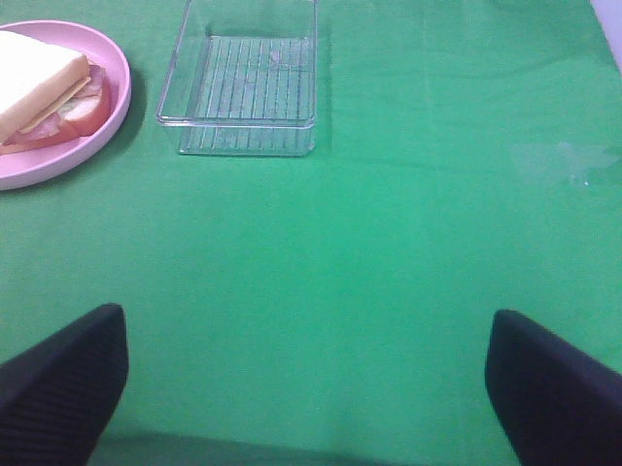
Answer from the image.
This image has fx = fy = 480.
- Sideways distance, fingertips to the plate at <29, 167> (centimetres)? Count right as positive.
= -23.2
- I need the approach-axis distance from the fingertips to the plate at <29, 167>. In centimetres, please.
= 30.7
